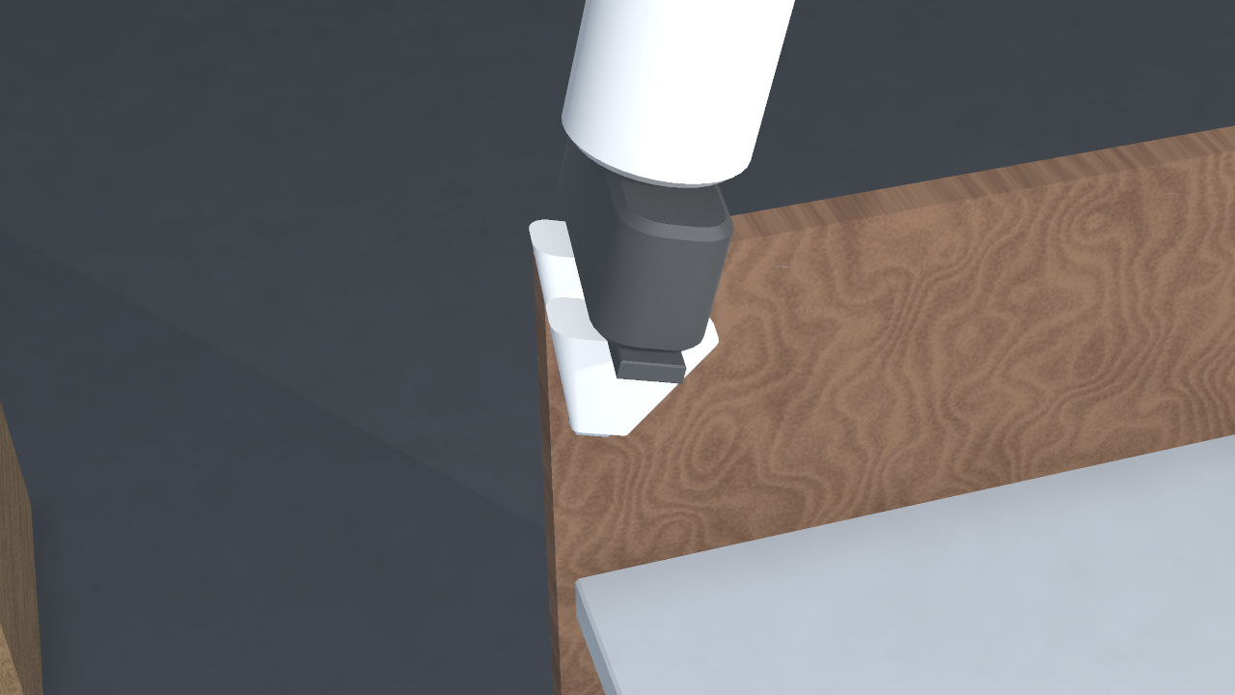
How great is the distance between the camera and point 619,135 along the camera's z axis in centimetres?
48.2

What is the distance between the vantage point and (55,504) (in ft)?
6.949

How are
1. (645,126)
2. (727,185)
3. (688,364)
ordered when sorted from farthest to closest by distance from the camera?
(727,185) → (688,364) → (645,126)

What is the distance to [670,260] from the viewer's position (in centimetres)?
47.6

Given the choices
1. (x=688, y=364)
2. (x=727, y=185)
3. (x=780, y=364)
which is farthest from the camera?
(x=727, y=185)

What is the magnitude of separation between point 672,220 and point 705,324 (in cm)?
3.5

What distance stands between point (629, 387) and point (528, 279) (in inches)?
75.72

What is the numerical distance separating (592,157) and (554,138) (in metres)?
2.231

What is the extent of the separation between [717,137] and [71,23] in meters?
2.702

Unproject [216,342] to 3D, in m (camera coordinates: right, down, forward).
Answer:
(-0.513, -0.007, 2.345)

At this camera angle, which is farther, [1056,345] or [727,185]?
[727,185]

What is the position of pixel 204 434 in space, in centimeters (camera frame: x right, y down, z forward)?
(-49.8, 10.5, 220.8)

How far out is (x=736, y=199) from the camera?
2581 mm

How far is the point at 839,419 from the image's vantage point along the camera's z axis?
94.7 centimetres

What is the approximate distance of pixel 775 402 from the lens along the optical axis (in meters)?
0.925

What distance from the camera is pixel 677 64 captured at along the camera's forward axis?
1.533ft

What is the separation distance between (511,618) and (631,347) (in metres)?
1.517

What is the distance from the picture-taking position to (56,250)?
250.0 centimetres

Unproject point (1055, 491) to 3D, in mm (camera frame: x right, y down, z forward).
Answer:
(242, 80, 1012)

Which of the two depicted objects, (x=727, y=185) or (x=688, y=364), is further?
(x=727, y=185)

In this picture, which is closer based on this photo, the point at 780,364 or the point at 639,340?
the point at 639,340

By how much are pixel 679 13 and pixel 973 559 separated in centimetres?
57.6

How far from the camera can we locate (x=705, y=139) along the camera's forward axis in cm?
48.1
